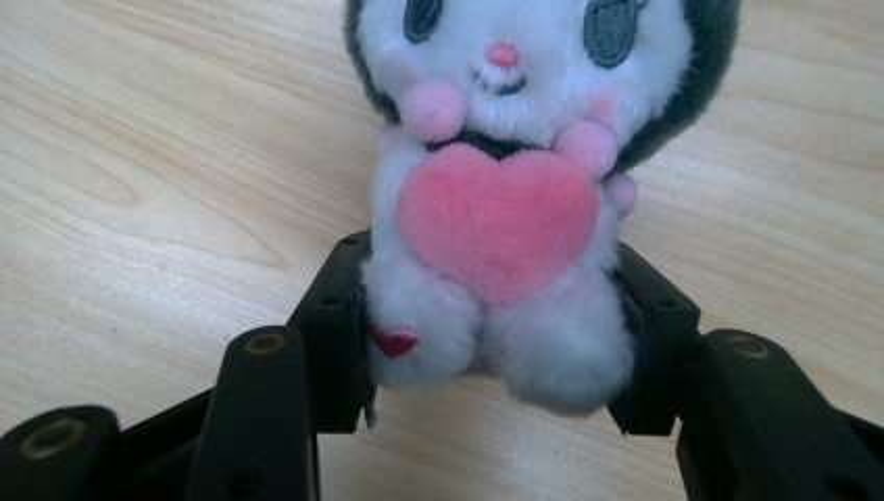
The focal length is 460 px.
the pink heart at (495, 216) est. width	2.4 cm
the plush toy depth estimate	6.0 cm
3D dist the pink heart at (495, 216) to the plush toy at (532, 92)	1.8 cm
